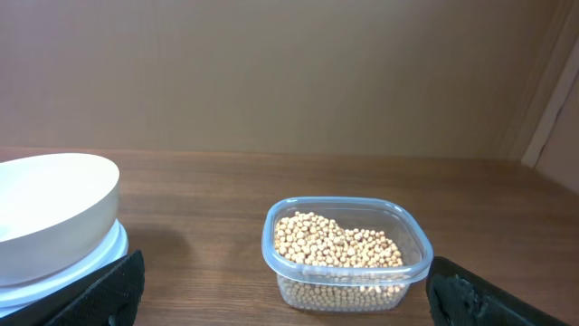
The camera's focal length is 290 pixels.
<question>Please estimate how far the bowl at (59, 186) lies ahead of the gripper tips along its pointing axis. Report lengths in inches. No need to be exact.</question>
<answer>Approx. 9 inches.</answer>
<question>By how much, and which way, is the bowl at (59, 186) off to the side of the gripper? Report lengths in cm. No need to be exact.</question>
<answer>28 centimetres to the left.</answer>
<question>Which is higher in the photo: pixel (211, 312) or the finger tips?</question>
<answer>The finger tips.</answer>
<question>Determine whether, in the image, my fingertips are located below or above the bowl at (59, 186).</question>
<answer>Below.</answer>
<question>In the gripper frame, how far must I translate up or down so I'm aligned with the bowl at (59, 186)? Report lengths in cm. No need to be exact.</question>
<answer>10 centimetres down.</answer>
